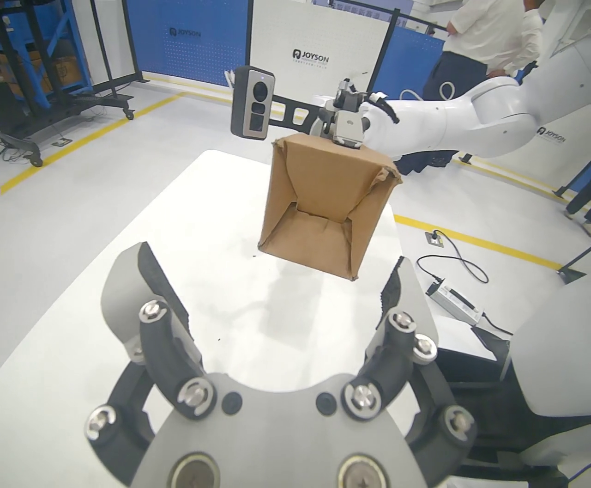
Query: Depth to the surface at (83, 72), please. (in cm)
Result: About 205.4 cm
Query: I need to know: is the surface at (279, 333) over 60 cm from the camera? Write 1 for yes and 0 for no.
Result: 0
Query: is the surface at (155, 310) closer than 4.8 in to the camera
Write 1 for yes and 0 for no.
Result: 1
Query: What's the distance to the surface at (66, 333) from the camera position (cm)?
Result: About 28.3 cm
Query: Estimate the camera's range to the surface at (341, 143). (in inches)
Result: About 6.1 in
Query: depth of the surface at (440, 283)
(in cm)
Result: About 122.8 cm
